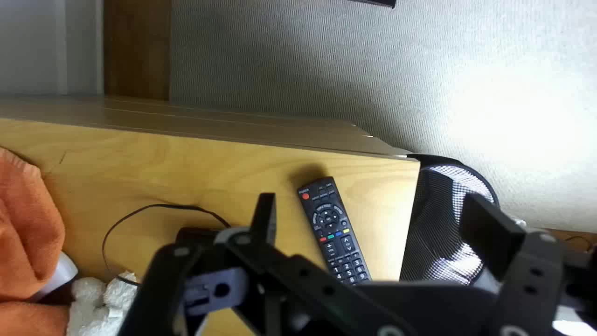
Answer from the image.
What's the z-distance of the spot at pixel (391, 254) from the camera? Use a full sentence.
From the look of it, the spot at pixel (391, 254) is 46.8 cm from the camera.
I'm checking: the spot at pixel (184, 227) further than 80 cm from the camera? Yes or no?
no
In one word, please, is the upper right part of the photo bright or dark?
Bright
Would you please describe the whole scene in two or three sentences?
A light wooden surface runs across the view, with a black remote control and a thin dark cable on it. Orange and white fabric-like items lie at the left, and a black mesh object sits beside the right end of the wood. Dark gripper parts cover some of the lower area, and a grey floor-like surface fills much of the top.
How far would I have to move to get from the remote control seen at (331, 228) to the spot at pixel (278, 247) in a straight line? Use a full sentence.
The distance from the remote control seen at (331, 228) to the spot at pixel (278, 247) is 8.2 cm.
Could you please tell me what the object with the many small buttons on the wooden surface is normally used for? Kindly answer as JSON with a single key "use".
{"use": "operating a television or similar device from a distance"}
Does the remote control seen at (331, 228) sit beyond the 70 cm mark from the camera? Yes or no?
no
